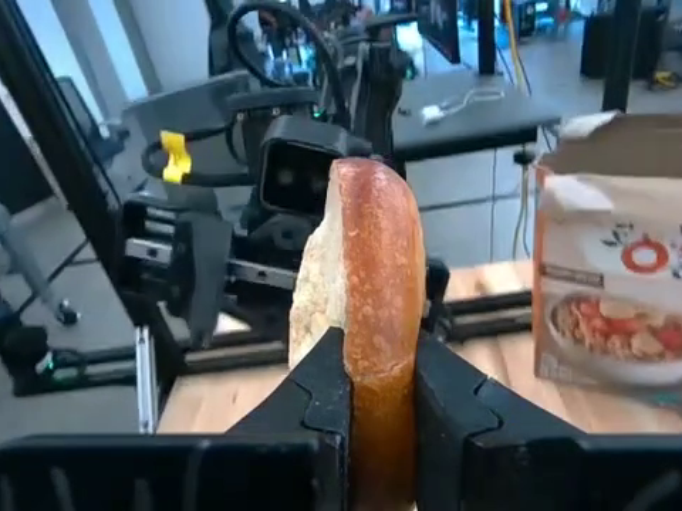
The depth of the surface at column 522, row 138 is 1.02 metres.
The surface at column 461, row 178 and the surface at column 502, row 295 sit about 2.51 metres from each other.
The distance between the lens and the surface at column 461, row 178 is 3.10 metres.
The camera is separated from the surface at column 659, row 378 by 0.50 metres.
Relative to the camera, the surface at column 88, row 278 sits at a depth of 2.85 metres.
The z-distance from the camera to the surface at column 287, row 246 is 0.27 metres.
